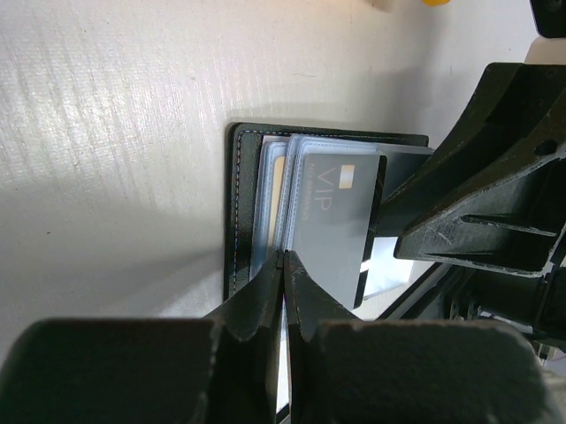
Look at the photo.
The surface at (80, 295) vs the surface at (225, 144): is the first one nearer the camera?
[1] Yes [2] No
1
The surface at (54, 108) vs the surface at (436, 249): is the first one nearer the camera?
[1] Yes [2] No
1
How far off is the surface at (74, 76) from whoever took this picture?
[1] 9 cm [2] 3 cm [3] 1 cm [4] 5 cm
1
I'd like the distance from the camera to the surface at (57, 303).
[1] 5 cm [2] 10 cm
2
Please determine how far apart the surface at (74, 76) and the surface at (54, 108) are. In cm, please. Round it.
1 cm.
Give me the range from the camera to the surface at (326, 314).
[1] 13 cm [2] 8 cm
2
